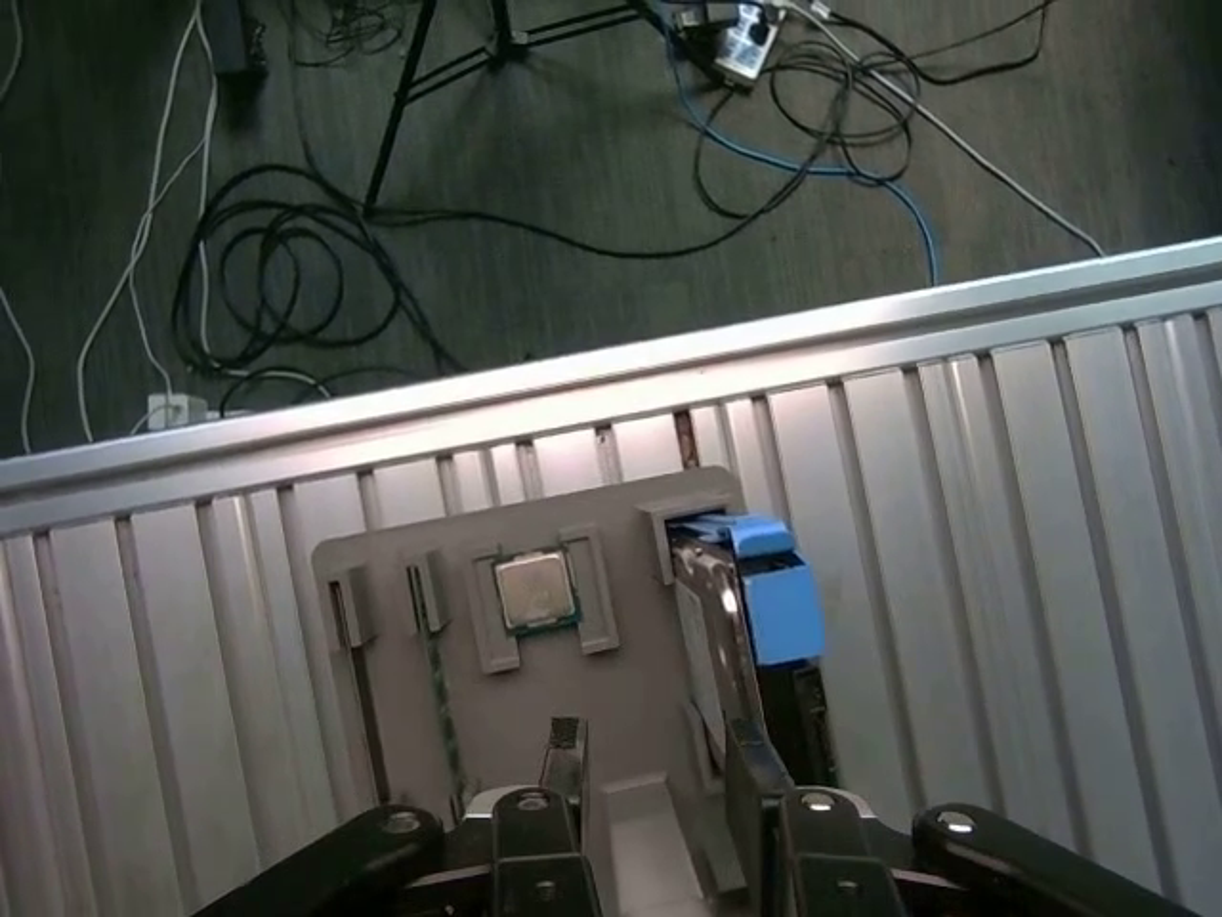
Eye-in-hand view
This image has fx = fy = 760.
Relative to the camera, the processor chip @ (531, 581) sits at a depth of 35.2 cm.
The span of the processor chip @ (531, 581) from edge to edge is 3.2 cm.
